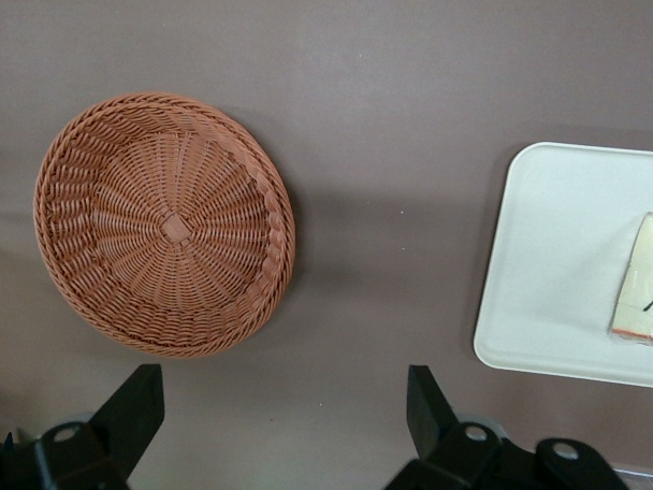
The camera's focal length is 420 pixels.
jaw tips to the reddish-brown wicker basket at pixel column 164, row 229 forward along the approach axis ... 333 mm
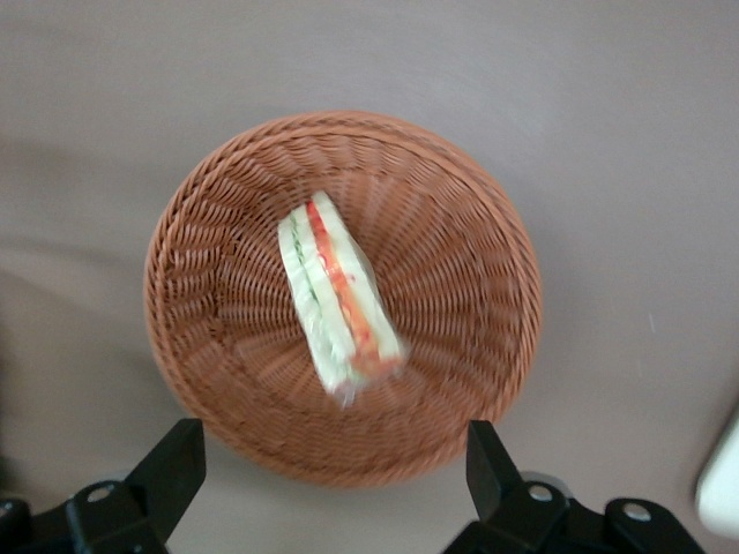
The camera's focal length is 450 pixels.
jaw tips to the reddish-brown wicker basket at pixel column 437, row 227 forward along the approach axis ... 202 mm
